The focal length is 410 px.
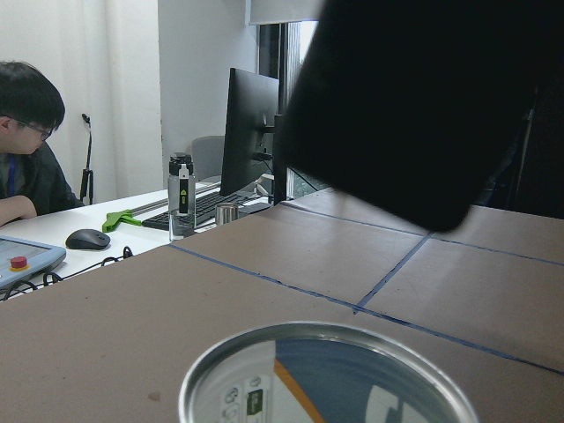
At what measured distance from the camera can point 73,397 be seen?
394 millimetres

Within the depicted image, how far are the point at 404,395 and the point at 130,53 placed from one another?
93.48 inches

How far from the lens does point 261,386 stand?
0.421 meters

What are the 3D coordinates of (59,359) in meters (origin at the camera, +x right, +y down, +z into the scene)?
(-0.243, 0.159, 0.445)

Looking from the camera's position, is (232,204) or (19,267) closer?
(19,267)

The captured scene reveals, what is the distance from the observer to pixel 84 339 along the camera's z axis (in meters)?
0.484

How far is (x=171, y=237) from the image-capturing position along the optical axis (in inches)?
42.46

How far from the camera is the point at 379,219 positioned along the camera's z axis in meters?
1.032

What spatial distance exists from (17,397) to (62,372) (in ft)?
0.148

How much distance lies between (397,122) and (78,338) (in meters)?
0.481

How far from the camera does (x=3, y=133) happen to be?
43.96 inches

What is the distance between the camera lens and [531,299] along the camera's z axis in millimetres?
640

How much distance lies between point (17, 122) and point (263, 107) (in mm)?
677

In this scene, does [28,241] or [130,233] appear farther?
[130,233]

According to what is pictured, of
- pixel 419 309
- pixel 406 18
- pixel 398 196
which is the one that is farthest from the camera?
pixel 419 309

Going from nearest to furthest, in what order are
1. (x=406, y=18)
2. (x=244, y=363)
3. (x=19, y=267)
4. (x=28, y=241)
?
1. (x=406, y=18)
2. (x=244, y=363)
3. (x=19, y=267)
4. (x=28, y=241)

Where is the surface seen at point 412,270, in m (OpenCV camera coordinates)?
(0.232, 0.100, 0.729)

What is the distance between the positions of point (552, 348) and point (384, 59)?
1.729ft

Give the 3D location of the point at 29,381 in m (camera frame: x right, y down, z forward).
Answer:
(-0.255, 0.169, 0.411)

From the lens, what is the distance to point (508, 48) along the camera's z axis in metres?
0.118

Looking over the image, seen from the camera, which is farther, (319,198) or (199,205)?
(199,205)

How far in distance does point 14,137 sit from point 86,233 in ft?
1.251

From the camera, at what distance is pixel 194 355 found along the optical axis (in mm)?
464
